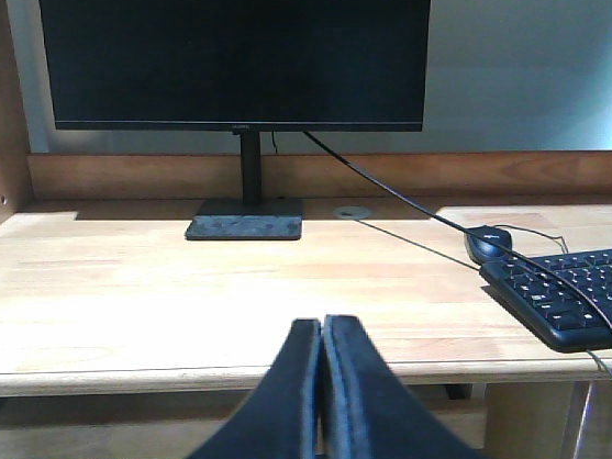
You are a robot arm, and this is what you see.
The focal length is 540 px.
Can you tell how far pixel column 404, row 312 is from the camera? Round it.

24 inches

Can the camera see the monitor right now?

yes

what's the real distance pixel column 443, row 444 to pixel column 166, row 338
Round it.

21 inches

